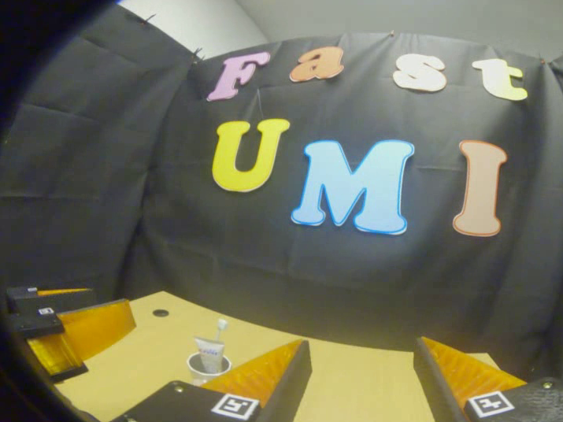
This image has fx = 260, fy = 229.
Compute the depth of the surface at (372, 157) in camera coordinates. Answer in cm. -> 70.7
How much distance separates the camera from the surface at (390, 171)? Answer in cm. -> 67.2
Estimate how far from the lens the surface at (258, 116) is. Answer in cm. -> 97.0
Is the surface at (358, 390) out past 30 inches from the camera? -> no
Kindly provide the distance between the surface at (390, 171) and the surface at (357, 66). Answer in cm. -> 56.3
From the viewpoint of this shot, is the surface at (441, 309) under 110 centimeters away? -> yes
